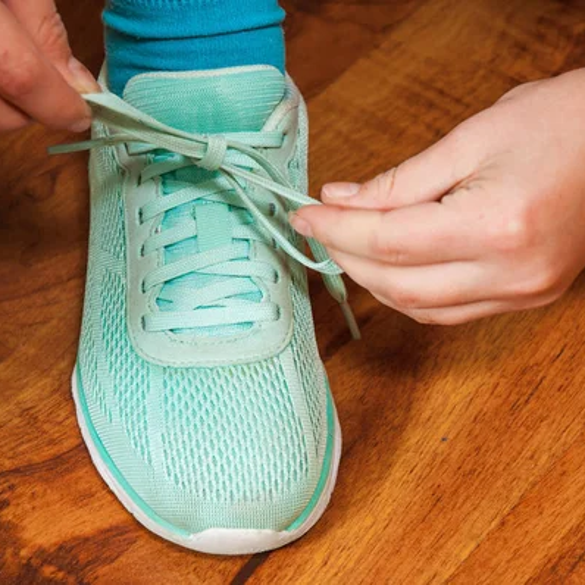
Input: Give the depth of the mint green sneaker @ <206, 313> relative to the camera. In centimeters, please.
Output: Looks like 60.9 centimeters.
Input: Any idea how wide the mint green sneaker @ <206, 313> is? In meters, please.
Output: Roughly 0.101 meters.
